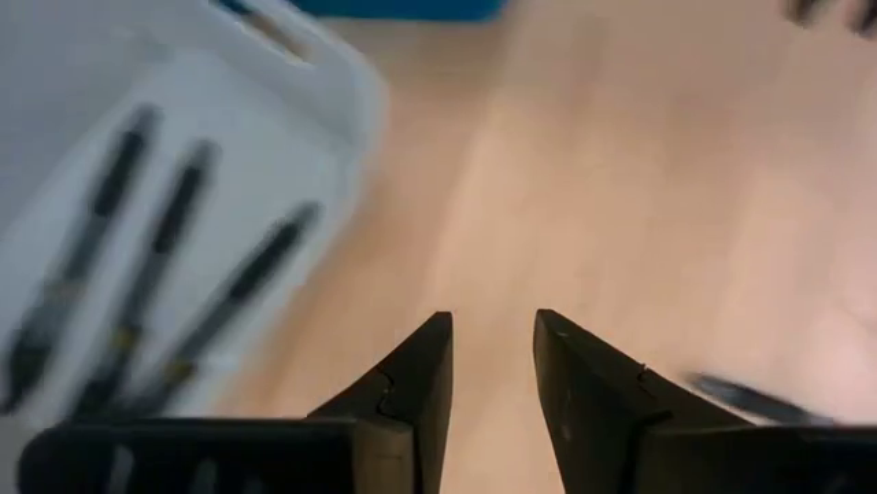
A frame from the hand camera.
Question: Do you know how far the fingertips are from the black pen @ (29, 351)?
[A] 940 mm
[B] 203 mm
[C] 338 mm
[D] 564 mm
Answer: [B] 203 mm

